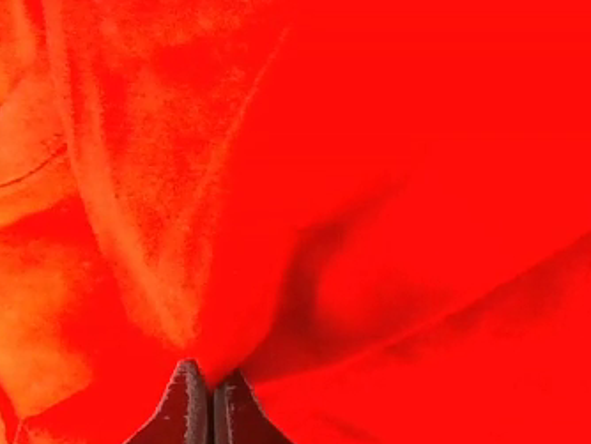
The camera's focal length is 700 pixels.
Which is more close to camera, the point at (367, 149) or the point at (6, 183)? point at (367, 149)
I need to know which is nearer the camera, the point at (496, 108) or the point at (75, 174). point at (496, 108)
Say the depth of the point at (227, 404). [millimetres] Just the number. 114
